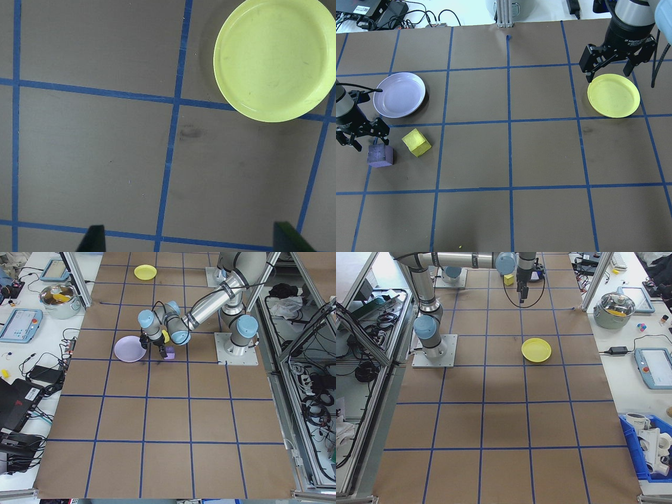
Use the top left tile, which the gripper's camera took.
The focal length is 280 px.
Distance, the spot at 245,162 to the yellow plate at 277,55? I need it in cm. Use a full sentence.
Measured in 3D, the distance from the spot at 245,162 to the yellow plate at 277,55 is 17.4 cm.
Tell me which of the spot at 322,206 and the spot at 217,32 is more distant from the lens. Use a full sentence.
Of the spot at 322,206 and the spot at 217,32, the one with the larger depth is the spot at 322,206.
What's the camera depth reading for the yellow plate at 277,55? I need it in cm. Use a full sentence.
The distance between the lens and the yellow plate at 277,55 is 41.2 cm.
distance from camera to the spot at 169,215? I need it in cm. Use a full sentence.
The range from the camera to the spot at 169,215 is 46.9 cm.
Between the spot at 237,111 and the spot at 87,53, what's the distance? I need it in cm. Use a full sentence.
The spot at 87,53 lies at a distance from the spot at 237,111 of about 24.5 cm.
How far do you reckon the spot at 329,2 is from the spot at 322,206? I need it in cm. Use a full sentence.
Going straight from the spot at 329,2 to the spot at 322,206 covers 32.7 cm.
